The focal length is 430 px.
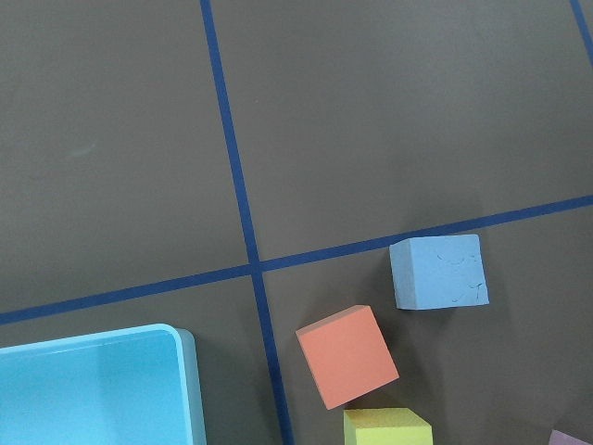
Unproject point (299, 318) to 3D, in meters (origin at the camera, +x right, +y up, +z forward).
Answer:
(0.003, -0.087, 0.399)

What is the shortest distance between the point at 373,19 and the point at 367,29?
1.3 centimetres

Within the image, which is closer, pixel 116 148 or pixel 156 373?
pixel 156 373

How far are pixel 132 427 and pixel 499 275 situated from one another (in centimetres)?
36.6

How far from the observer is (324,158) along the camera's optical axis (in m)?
0.426

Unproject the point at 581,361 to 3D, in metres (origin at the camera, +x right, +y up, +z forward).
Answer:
(0.273, -0.131, 0.410)

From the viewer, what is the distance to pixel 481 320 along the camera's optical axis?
410mm

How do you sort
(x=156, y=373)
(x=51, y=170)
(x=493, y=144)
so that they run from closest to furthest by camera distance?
(x=156, y=373) < (x=51, y=170) < (x=493, y=144)

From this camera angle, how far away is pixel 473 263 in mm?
360

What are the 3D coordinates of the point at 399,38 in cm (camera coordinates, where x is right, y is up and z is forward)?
(10.9, 19.6, 45.3)

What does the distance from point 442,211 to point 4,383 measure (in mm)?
430

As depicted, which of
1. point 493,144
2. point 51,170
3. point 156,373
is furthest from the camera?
point 493,144

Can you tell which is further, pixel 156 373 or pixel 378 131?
pixel 378 131

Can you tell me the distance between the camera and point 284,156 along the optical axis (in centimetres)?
42.4

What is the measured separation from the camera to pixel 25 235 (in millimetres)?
396

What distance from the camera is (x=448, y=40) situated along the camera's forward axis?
1.498 ft

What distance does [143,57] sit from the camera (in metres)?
0.432

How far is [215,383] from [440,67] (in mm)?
385

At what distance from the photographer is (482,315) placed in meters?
0.410

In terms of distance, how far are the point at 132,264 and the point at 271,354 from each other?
15.3 cm

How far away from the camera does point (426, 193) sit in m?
0.427

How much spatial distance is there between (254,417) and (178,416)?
2.62 inches

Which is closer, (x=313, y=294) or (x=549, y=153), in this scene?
(x=313, y=294)
